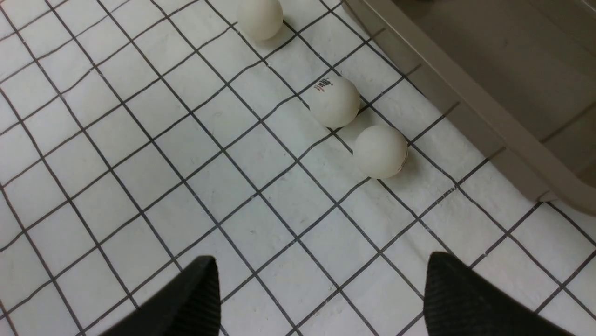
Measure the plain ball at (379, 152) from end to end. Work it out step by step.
Physical size ≈ 3.9 cm
Edge pixels: (368, 176), (391, 127)
Size in pixels = √((391 - 368)² + (176 - 127)²) = 54 px
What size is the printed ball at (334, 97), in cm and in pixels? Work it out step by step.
Physical size ≈ 3.9 cm
Edge pixels: (334, 76), (334, 128)
Size in pixels = 128 - 76 = 52 px
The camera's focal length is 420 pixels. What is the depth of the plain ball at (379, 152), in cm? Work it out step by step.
Distance from the camera = focal length · physical size / size in pixels = 420 · 3.9 / 54 = 30.3 cm
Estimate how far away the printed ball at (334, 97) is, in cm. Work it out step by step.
Distance from the camera = focal length · physical size / size in pixels = 420 · 3.9 / 52 = 31.5 cm
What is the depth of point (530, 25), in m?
0.36
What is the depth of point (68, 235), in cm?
32.9
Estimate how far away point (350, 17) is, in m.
0.38
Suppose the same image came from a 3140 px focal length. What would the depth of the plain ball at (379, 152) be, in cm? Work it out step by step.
Distance from the camera = focal length · physical size / size in pixels = 3140 · 3.9 / 54 = 226.8 cm
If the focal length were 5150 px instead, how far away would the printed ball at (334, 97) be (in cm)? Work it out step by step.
Distance from the camera = focal length · physical size / size in pixels = 5150 · 3.9 / 52 = 386.2 cm
